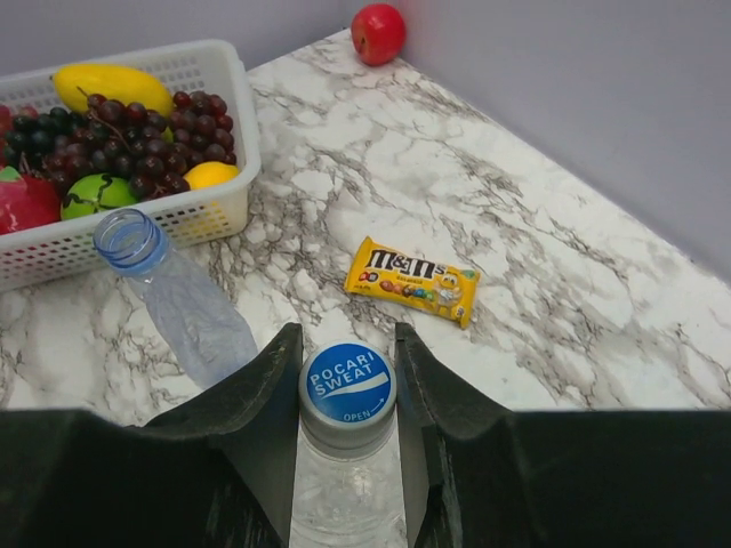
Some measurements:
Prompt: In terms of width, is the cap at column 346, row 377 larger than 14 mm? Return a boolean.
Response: true

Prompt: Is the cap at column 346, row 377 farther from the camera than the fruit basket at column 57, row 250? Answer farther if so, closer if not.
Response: closer

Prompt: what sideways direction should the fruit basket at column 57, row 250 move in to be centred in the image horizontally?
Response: right

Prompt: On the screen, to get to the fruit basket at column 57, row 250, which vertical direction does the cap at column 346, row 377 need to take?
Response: up

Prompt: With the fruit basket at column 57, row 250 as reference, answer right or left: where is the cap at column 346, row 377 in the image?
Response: right

